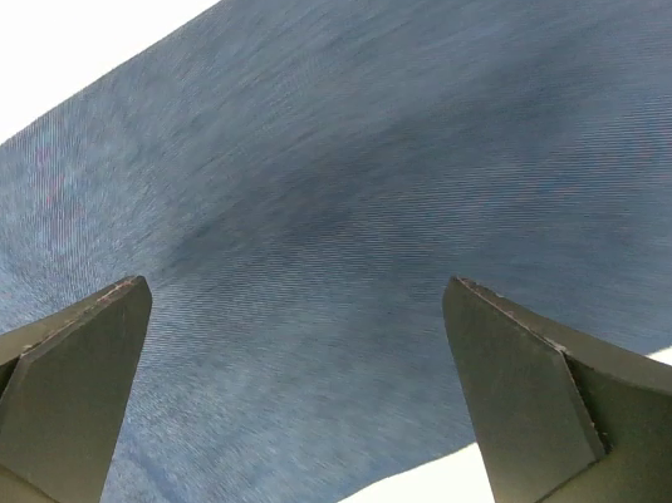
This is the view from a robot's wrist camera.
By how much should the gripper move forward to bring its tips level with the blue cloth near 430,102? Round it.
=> It's 5 cm.
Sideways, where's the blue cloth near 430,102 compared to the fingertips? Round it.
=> Probably 4 cm to the right.
